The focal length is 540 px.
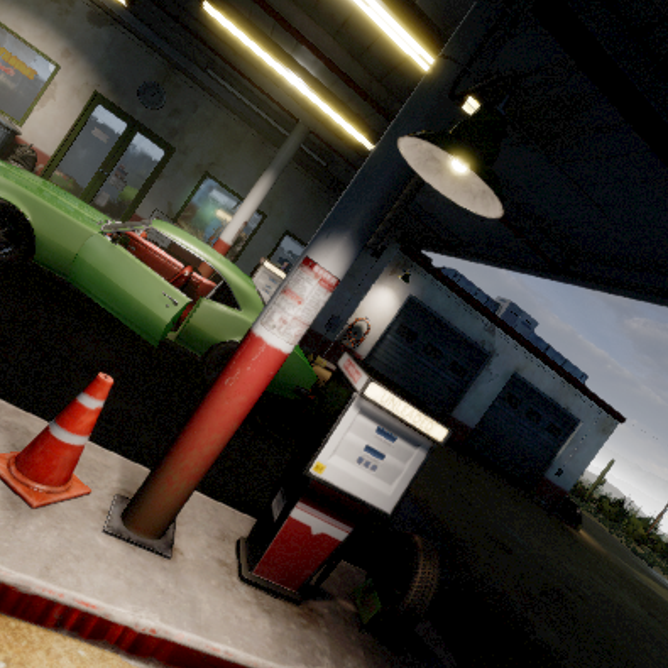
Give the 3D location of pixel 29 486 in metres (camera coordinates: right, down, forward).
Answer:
(-1.61, 0.82, 3.04)

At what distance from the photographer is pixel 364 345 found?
16.1m

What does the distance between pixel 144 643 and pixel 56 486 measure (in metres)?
1.00

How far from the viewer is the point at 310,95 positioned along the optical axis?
7.96 metres

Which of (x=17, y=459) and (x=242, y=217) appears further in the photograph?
(x=242, y=217)

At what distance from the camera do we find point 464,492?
38.9ft

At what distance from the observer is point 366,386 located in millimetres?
3173

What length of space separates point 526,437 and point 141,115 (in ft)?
49.1

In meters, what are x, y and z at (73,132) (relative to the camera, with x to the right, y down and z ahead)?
(-5.68, -4.44, 12.75)

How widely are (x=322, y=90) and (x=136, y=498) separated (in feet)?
21.4

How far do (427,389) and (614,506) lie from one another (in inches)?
1276

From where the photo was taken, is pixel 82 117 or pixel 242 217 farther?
pixel 82 117

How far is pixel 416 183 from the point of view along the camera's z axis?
3.08 meters

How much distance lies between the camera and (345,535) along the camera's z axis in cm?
348

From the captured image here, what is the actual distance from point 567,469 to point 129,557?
61.5ft

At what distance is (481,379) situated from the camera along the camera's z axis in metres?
17.2

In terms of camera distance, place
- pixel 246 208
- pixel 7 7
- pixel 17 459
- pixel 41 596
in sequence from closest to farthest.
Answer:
1. pixel 41 596
2. pixel 17 459
3. pixel 246 208
4. pixel 7 7

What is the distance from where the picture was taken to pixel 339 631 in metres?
3.54

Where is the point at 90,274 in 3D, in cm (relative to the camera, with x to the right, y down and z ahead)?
(-274, -67, 652)

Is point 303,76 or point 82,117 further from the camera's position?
point 82,117

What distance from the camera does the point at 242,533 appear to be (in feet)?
13.0

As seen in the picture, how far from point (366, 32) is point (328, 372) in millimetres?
10383

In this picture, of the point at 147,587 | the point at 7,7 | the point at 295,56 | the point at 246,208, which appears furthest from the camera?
the point at 7,7
